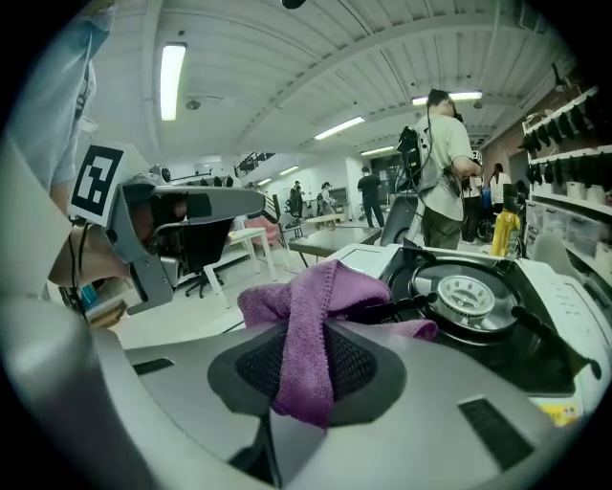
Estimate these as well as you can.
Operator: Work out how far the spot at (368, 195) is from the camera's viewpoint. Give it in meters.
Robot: 3.270
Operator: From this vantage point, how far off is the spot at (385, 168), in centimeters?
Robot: 514.5
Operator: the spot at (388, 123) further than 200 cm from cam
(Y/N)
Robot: Y
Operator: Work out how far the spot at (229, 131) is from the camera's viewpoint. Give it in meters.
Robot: 2.569
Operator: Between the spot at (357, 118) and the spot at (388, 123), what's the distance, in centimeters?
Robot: 179.4
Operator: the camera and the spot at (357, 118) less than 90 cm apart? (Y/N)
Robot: N
